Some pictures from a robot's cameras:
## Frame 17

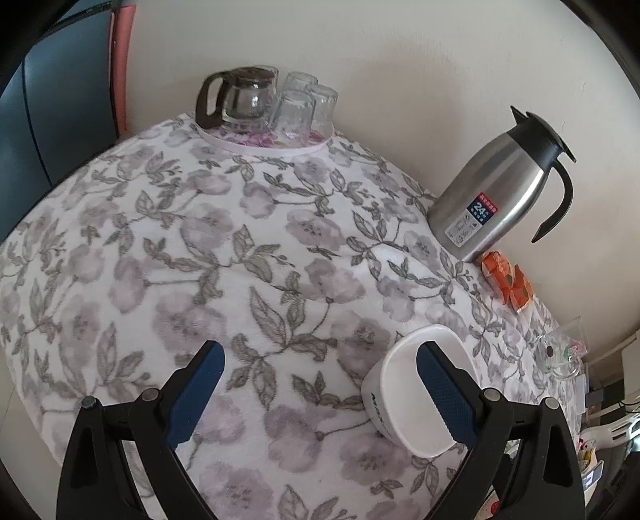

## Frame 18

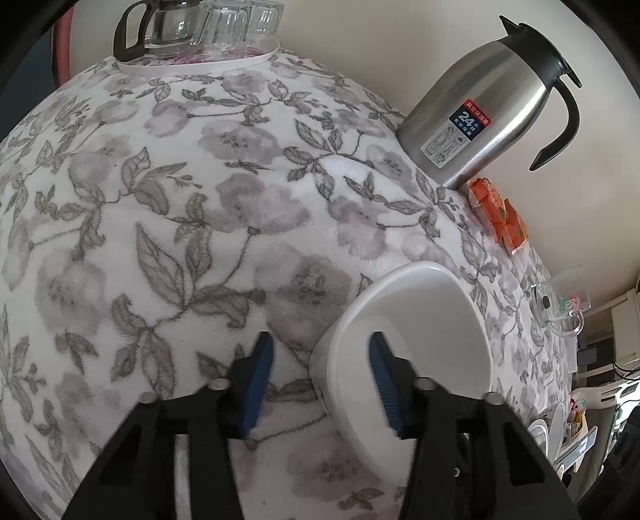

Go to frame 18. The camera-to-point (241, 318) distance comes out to 13.9 centimetres.
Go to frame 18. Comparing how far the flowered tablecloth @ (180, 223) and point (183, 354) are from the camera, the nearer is point (183, 354).
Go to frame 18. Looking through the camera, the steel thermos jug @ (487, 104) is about 17.1 centimetres away.
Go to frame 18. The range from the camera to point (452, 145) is 23.1 centimetres.
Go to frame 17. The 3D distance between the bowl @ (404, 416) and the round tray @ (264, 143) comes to 42.7 centimetres.
